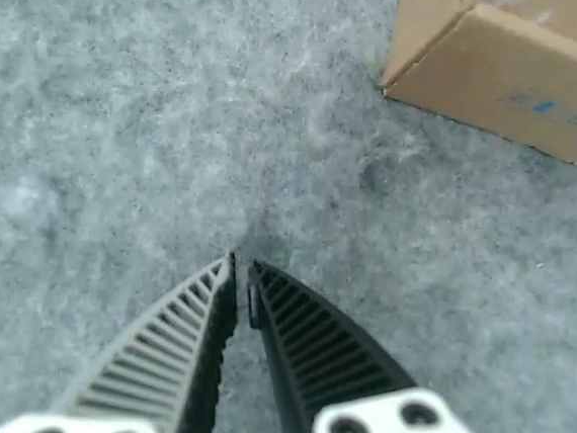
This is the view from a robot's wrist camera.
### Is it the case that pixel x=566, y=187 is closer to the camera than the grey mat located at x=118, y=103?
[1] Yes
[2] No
2

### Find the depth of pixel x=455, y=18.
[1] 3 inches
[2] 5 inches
2

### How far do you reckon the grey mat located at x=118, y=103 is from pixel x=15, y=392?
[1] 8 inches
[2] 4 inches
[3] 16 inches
2

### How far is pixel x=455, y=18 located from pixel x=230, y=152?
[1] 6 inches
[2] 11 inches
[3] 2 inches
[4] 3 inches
4

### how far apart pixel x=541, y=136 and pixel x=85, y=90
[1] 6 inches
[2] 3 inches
1

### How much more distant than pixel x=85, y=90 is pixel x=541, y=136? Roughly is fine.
1 inch.

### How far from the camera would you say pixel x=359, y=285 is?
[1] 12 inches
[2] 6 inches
2

